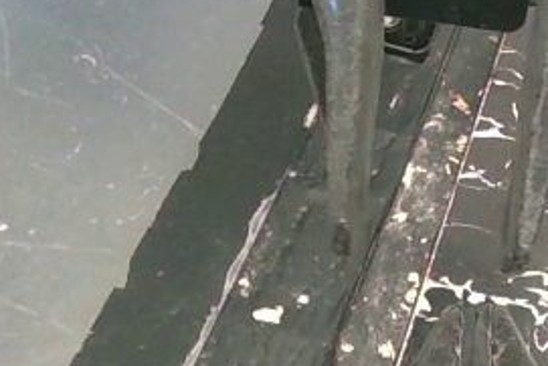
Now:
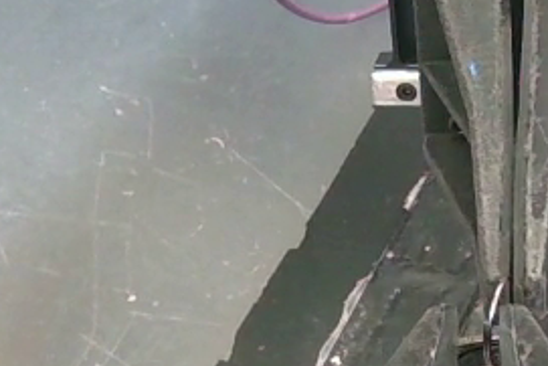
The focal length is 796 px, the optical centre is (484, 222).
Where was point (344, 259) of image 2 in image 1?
[244, 179]
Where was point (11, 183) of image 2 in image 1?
out of view
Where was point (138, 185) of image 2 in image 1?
out of view
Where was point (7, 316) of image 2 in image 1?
out of view
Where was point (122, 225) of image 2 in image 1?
out of view
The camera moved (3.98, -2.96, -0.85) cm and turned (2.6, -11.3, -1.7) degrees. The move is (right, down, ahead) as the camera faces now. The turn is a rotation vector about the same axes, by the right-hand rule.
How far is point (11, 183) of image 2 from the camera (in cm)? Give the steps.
In image 1: out of view, so can't triangulate
Estimated depth: about 52.9 cm
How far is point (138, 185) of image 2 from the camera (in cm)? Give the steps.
In image 1: out of view, so can't triangulate
Estimated depth: about 52.6 cm
